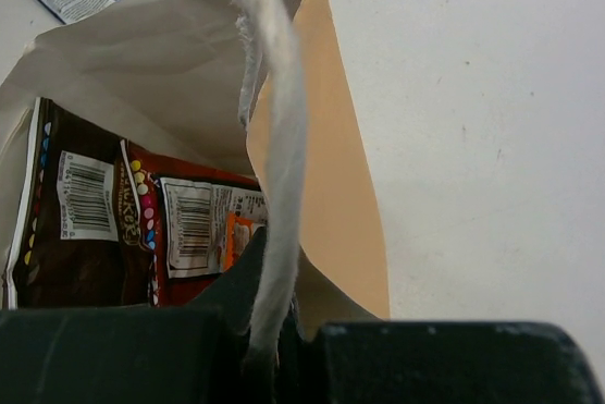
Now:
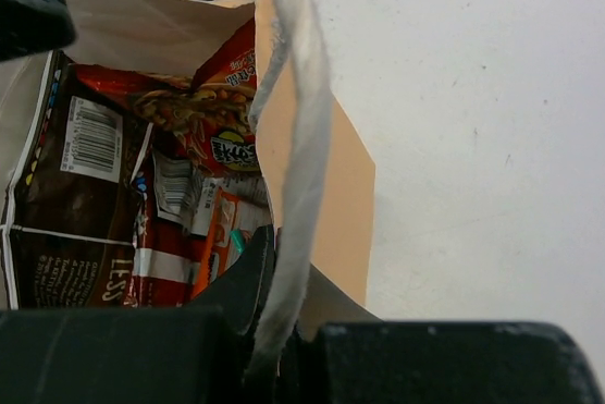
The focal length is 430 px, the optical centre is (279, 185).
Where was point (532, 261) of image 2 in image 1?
[532, 258]
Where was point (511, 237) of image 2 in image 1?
[509, 235]
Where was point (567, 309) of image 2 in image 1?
[572, 305]
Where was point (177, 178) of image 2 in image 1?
moved
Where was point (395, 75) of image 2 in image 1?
[378, 76]
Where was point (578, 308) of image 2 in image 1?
[583, 304]
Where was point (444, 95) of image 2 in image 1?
[429, 93]
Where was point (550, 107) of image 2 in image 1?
[537, 99]
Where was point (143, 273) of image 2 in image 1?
moved
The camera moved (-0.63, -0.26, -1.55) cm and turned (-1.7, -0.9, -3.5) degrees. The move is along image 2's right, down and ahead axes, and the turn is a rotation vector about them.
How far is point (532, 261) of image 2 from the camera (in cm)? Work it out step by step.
Match in image 1: (532, 258)
Lens distortion: small
Corrected for the turn = (532, 258) rotated by (1.7, 0.9, 3.5) degrees = (535, 261)
Parallax in x = 535 - 532 = 3 px, too small to triangulate
Depth by eye: about 41.3 cm
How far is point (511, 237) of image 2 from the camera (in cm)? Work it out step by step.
Match in image 1: (509, 235)
Lens distortion: small
Corrected for the turn = (509, 235) rotated by (1.7, 0.9, 3.5) degrees = (514, 237)
Parallax in x = 514 - 511 = 3 px, too small to triangulate
Depth by eye: about 42.0 cm
